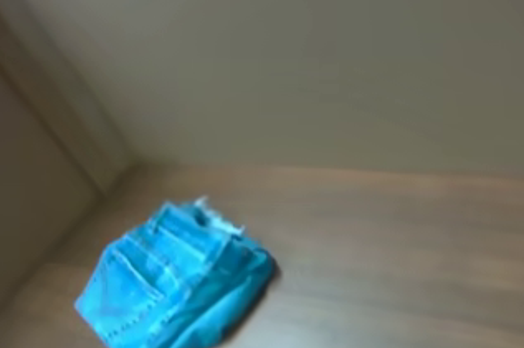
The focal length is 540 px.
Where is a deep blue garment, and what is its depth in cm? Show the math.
Pixel: (181, 276)
Opposite edges: (110, 347), (231, 226)
Span in the image = √((231 - 110)² + (347 - 226)²) = 171 px
Physical span ≈ 22.4 cm
Depth = focal length · physical span / span in the image = 540 · 22.4 / 171 = 70.7 cm
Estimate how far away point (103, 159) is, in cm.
104.0
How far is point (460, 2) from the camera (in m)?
0.529
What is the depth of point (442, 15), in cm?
54.9
